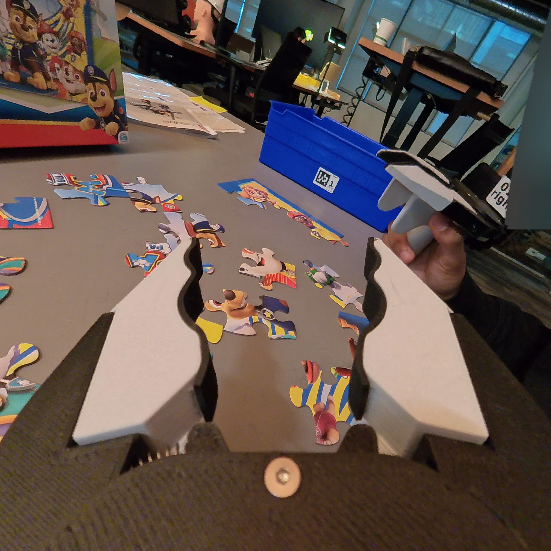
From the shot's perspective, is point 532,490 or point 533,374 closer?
point 532,490

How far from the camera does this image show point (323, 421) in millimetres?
193

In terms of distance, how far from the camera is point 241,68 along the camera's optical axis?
252.1 centimetres

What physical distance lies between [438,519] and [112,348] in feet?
0.25

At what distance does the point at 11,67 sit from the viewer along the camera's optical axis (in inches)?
10.37

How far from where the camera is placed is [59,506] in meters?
0.05

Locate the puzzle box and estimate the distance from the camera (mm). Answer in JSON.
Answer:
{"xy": [20, 27], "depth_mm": 261}

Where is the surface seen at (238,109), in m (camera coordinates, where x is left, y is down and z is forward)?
(0.286, -1.300, 2.355)

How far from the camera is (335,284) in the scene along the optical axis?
0.33 m

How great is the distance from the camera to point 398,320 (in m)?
0.09

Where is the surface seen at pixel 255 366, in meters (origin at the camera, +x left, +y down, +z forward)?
(0.013, 0.061, 0.207)

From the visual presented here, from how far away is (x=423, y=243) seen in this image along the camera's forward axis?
0.32 m

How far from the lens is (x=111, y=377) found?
0.239 feet

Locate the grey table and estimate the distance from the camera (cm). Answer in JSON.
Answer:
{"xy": [83, 261], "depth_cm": 22.4}

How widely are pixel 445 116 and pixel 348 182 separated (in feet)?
18.59

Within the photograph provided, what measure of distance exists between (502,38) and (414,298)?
712.5 centimetres

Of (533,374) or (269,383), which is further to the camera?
(533,374)

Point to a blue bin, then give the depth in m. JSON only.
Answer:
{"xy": [317, 152], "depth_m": 0.501}

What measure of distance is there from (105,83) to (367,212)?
1.302ft
